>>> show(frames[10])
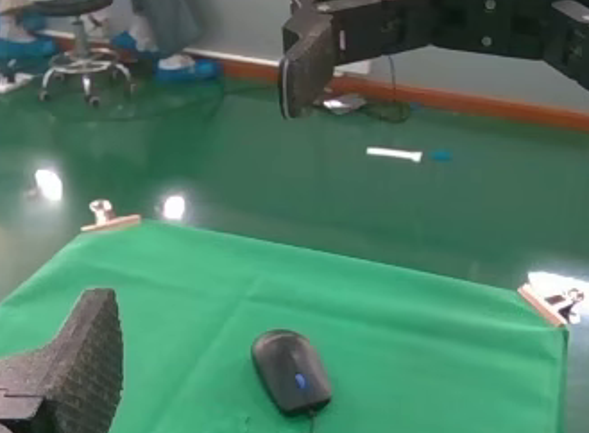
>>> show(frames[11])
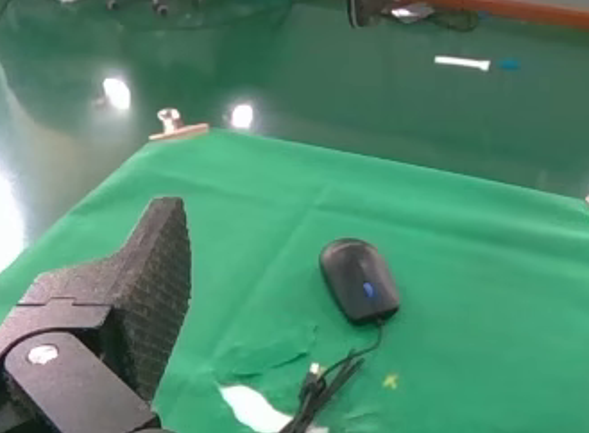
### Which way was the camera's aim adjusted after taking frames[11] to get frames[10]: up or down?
Up.

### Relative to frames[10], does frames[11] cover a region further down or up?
Down.

